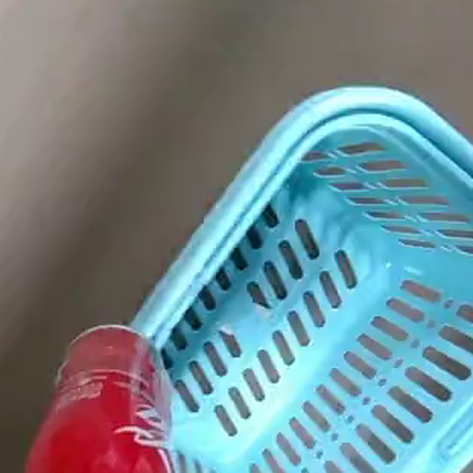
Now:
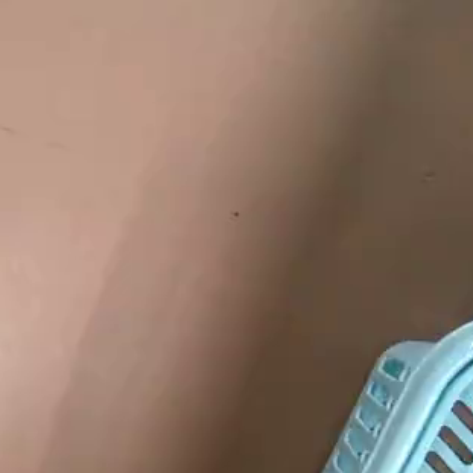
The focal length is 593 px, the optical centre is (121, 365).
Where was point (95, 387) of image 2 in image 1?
out of view
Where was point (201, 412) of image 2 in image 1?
[74, 183]
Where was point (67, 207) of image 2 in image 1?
out of view
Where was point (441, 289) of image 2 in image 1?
hidden
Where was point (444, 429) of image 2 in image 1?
[285, 244]
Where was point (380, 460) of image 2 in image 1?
[230, 198]
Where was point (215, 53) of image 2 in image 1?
out of view
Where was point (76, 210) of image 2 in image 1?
out of view
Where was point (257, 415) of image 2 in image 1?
[126, 197]
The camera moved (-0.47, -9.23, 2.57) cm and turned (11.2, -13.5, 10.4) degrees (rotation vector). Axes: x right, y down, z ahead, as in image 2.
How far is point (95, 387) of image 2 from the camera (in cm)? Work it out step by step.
Same point in image 1: out of view, so can't triangulate
Estimated depth: about 48.1 cm
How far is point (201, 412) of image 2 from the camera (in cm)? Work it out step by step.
Same point in image 1: (74, 183)
Lens distortion: small
With the camera's turn undone = (74, 183) rotated by (-11.2, 13.5, -10.4) degrees = (193, 302)
Parallax in y = 302 - 412 = -110 px
Pixels from centre = 302 - 365 = -63 px
Depth = (focal length * move down - pixels from centre * move ahead) / parallax = (593 * (-9.23) - (-63) * 2.57) / (-110) = (-5473.39 - (-161.91)) / (-110) = -5311.48 / (-110) = 48.3 cm
